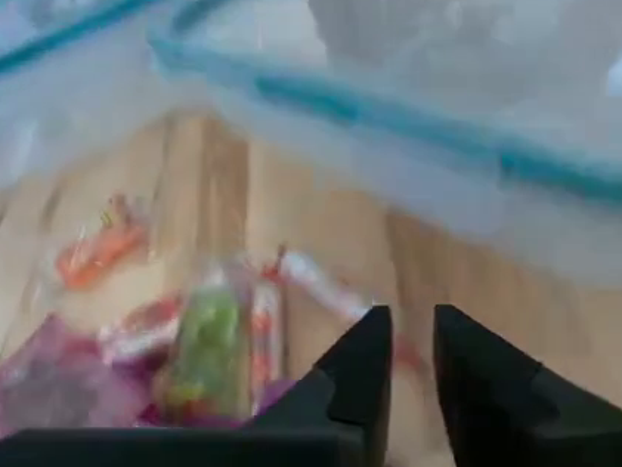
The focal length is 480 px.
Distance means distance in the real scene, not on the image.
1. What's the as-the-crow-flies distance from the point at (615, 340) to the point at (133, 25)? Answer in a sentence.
My estimate is 288 millimetres.
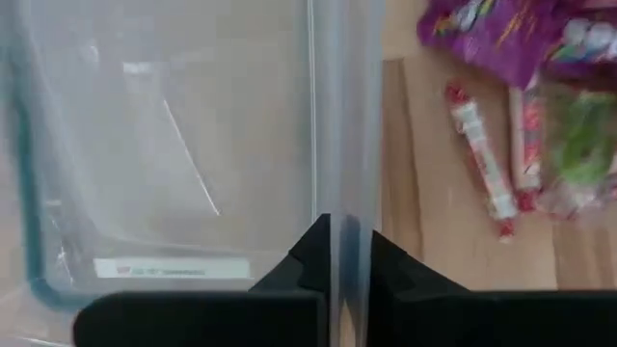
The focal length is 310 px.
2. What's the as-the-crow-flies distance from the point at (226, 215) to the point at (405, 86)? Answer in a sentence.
My estimate is 126 millimetres.
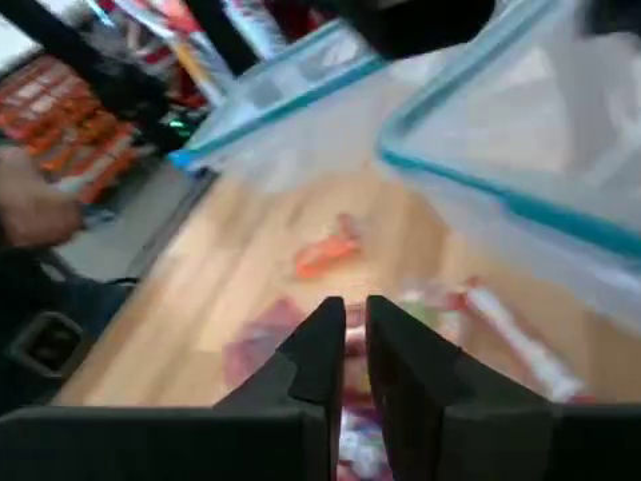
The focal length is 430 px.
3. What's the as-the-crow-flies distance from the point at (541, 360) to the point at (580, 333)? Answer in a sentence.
My estimate is 19 millimetres.
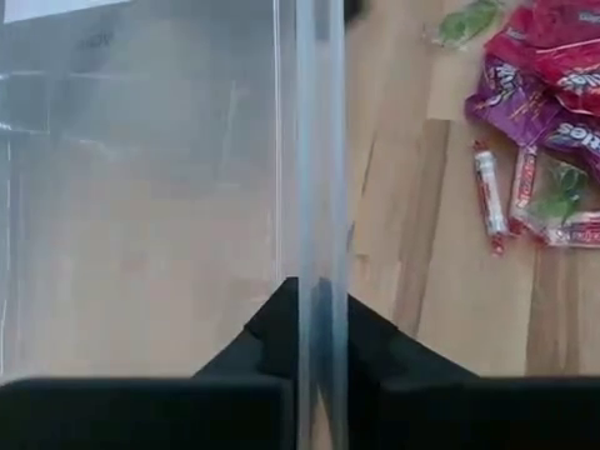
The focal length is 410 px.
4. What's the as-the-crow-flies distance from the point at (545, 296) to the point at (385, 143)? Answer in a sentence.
My estimate is 166 millimetres.
